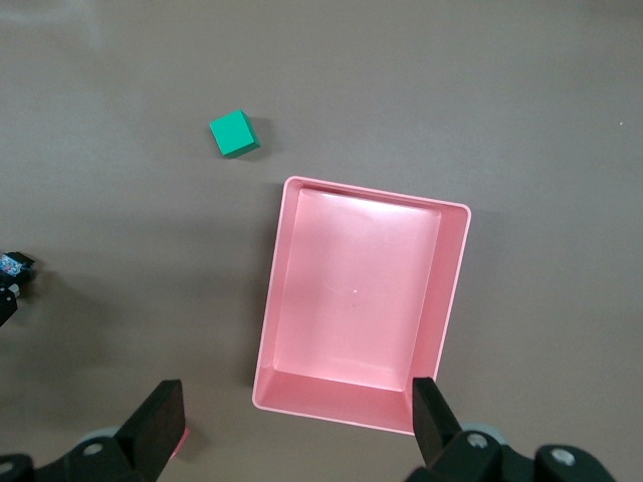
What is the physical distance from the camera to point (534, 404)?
621mm

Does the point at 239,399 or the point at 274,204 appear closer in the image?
the point at 274,204

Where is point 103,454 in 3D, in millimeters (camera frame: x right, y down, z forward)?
(-58, 56, 101)

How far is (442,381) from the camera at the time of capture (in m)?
0.622

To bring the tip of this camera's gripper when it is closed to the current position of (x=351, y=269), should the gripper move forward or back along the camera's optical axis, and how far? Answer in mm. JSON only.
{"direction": "forward", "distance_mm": 442}

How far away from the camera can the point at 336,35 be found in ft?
1.851

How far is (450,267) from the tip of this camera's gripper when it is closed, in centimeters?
40.5

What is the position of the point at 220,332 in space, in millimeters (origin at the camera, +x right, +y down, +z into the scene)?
(-166, 146, 627)

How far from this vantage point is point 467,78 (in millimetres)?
564

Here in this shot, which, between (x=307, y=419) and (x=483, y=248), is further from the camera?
(x=307, y=419)

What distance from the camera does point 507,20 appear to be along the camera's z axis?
55.2 cm

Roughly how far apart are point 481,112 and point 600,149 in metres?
0.184

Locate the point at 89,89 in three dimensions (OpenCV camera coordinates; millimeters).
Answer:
(-356, -233, 587)

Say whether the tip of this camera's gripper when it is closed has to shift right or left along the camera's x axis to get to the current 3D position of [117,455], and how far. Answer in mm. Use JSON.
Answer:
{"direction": "left", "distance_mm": 43}

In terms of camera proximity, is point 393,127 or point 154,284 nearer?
point 393,127

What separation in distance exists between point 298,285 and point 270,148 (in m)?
0.216

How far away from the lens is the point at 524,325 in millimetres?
606

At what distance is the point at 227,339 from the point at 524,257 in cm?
48.4

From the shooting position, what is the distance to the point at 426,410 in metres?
0.126

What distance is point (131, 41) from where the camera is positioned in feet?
1.889

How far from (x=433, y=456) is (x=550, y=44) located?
2.072 feet

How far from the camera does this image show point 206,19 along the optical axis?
568 millimetres

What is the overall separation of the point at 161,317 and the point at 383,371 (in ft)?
1.210

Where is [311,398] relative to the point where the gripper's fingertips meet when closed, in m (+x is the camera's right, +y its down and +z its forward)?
(-0.006, 0.171, 0.410)

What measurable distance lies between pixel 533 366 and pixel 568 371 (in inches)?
2.16
